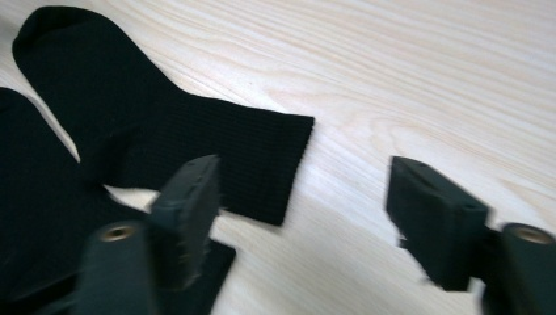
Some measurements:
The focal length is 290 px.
[request] I'd like the distance from the camera to point [336, 16]. Use a full sentence.
[reply] The depth of point [336, 16] is 9.4 in.
[request] I'd like the distance from the camera to the black socks located at [130, 131]. Use a full sentence.
[reply] The depth of the black socks located at [130, 131] is 7.8 in.
[request] I'd like the distance from the camera to point [192, 80]. Use a full sentence.
[reply] The depth of point [192, 80] is 8.6 in.
[request] I'd like the distance from the camera to point [438, 273]. Use a full sentence.
[reply] The depth of point [438, 273] is 2.9 in.
